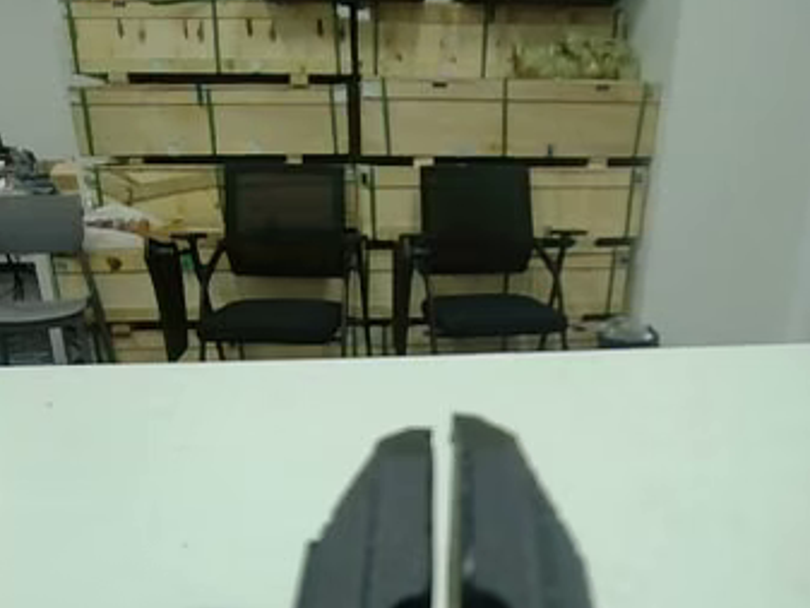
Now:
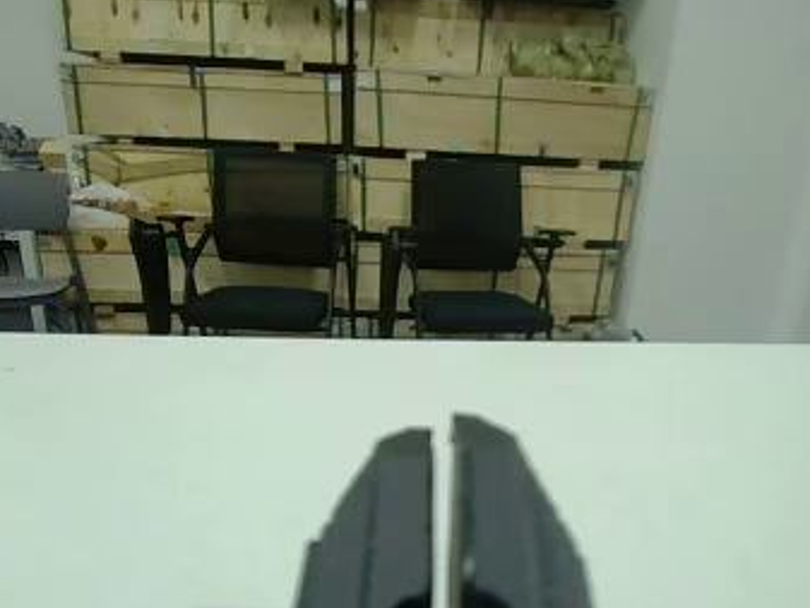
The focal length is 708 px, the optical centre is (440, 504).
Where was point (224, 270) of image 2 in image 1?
[238, 284]
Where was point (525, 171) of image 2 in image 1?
[533, 173]
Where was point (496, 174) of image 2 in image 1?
[504, 176]
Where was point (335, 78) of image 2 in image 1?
[340, 88]
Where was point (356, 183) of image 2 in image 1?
[365, 192]
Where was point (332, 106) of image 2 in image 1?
[339, 117]
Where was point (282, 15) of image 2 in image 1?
[286, 29]
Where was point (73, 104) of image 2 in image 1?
[83, 126]
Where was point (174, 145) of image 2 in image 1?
[183, 162]
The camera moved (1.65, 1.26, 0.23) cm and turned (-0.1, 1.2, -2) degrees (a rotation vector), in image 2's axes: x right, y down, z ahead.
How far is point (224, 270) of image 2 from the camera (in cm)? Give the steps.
Match in image 1: (238, 284)
Lens distortion: small
Without the rotation = (238, 284) rotated by (0.1, -1.2, 2) degrees = (230, 274)
Disparity in x = 230 - 224 = 6 px, too small to triangulate
Estimated depth ≈ 246.1 cm
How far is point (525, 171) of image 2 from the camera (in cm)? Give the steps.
Match in image 1: (533, 173)
Lens distortion: small
Without the rotation = (533, 173) rotated by (0.1, -1.2, 2) degrees = (530, 176)
Disparity in x = 530 - 525 = 5 px, too small to triangulate
Estimated depth ≈ 236.2 cm
